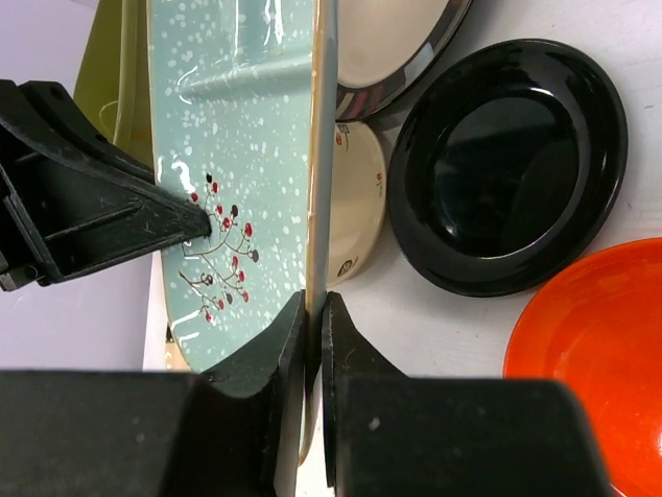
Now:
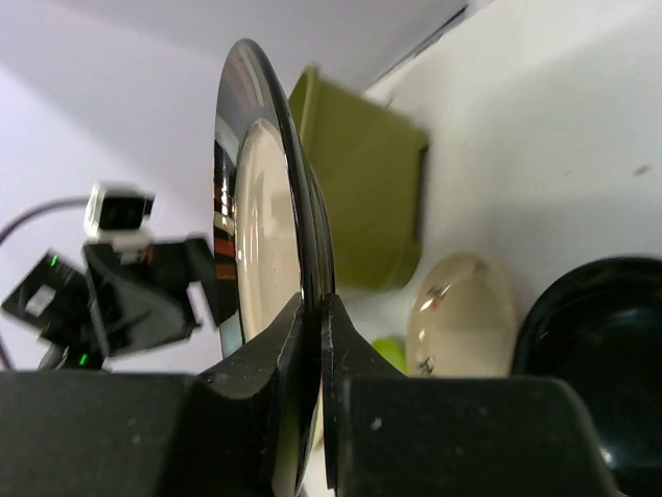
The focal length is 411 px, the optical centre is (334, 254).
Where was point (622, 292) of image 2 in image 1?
[475, 88]
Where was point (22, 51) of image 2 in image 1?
out of view
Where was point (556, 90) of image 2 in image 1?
out of view
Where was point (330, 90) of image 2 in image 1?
out of view
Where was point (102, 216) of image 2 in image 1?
moved
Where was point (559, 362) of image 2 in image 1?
[430, 179]
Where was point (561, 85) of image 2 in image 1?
out of view
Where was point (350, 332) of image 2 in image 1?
on the gripper
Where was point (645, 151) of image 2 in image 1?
out of view
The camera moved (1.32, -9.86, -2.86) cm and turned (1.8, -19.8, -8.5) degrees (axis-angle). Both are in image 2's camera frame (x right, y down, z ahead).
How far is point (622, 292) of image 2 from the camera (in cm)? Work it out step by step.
Match in image 1: (475, 88)
Lens distortion: small
Corrected for the turn = (475, 88) rotated by (-1.8, 19.8, 8.5) degrees = (690, 107)
Disparity in y = 107 - 292 = -185 px
Pixels from centre = 107 - 254 = -147 px
Depth = (focal length * move down - pixels from centre * move ahead) / disparity = (411 * (-9.86) - (-147) * (-2.86)) / (-185) = (-4052.46 - 420.42) / (-185) = -4472.88 / (-185) = 24.2 cm
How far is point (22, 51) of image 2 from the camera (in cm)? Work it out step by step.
Match in image 1: out of view, so can't triangulate
Depth by eye ~ 73.9 cm
